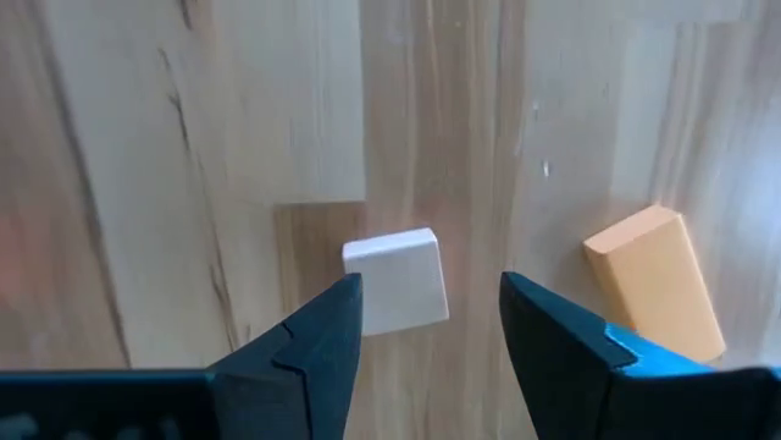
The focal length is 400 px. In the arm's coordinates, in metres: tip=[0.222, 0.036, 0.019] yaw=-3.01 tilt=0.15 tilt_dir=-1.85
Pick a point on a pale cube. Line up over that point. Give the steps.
Pale cube: at (393, 281)
Spot straight below the gripper: (426, 261)
Gap right in the picture ~ -0.011 m
Gap up in the picture ~ -0.007 m
Picture right, in the arm's axes = (cos(yaw), sin(yaw)) = (cos(-3.01), sin(-3.01)) = (-0.991, -0.131)
Picture up, in the arm's axes = (-sin(yaw), cos(yaw)) = (0.131, -0.991)
Move = gap right * picture right + gap up * picture up = -0.011 * (-0.991, -0.131) + (-0.007) * (0.131, -0.991) = (0.010, 0.008) m
Goal = tip + move = (0.222, 0.036) + (0.010, 0.008) = (0.232, 0.044) m
Length of the move = sqrt(0.010**2 + 0.008**2) = 0.013 m
Lined up before moving (within 0.02 m)? 0.013 < 0.02, so yes
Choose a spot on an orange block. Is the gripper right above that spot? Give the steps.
Orange block: at (653, 284)
Spot straight below the gripper: (426, 261)
Gap right in the picture ~ 0.080 m
Gap up in the picture ~ -0.010 m
Picture right, in the arm's axes = (cos(yaw), sin(yaw)) = (cos(-3.01), sin(-3.01)) = (-0.991, -0.131)
Picture up, in the arm's axes = (-sin(yaw), cos(yaw)) = (0.131, -0.991)
Move = gap right * picture right + gap up * picture up = 0.080 * (-0.991, -0.131) + (-0.010) * (0.131, -0.991) = (-0.081, -0.001) m
Goal = tip + move = (0.222, 0.036) + (-0.081, -0.001) = (0.141, 0.035) m
Length of the move = sqrt((-0.081)**2 + (-0.001)**2) = 0.081 m
Lined up (within 0.02 m)? 0.081 >= 0.02, so no
